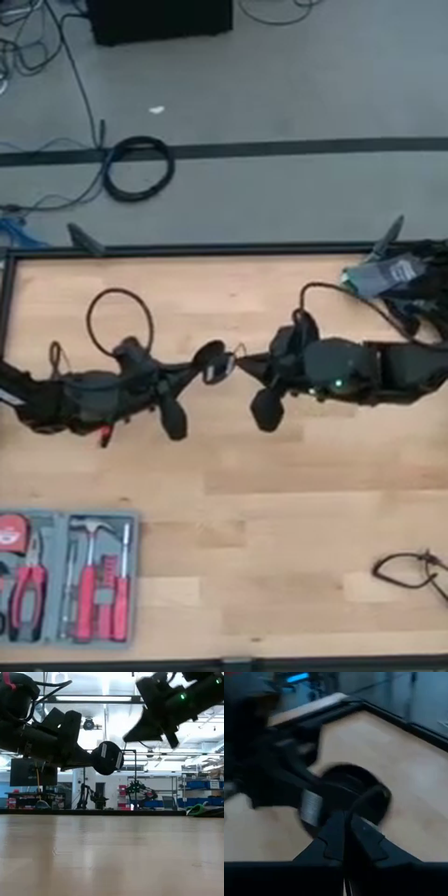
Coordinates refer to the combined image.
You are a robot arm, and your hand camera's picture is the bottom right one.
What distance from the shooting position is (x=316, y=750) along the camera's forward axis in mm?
261

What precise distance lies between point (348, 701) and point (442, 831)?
471 millimetres

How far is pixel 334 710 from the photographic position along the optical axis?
0.594m

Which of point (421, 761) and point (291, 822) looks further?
point (421, 761)

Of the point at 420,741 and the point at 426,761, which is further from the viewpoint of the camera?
the point at 420,741

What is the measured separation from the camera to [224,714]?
182 mm

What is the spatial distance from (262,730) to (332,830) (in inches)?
6.59

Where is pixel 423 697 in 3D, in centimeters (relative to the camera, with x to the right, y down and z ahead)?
(108.4, -108.2, 257.0)

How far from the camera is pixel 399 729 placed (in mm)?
503

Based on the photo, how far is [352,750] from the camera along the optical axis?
464 millimetres

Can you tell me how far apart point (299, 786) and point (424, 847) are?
0.198 metres

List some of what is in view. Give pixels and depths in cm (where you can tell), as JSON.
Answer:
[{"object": "thin cord", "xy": [359, 804]}, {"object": "reel", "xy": [341, 787], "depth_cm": 15.0}]

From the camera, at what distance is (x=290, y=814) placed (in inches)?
13.65

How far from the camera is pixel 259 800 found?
190mm

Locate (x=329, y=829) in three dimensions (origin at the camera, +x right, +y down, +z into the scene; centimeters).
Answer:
(-0.3, 1.8, 8.2)

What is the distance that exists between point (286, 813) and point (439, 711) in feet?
7.901

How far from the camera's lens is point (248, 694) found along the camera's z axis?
16.8 centimetres

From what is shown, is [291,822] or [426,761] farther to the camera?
[426,761]
